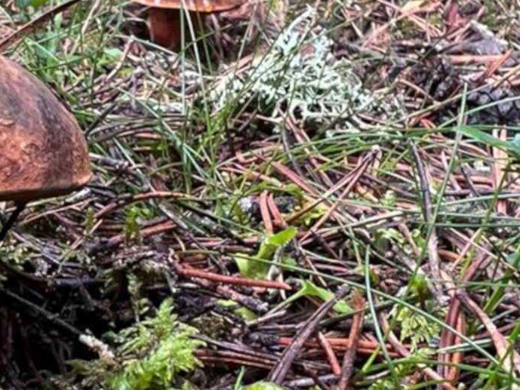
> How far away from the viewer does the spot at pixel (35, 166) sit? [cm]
37.0 centimetres
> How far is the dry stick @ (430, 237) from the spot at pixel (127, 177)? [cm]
13.7 centimetres
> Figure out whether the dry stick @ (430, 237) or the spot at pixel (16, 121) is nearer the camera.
the spot at pixel (16, 121)
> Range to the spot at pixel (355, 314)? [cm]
43.7 centimetres
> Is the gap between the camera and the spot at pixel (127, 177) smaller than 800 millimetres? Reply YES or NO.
YES
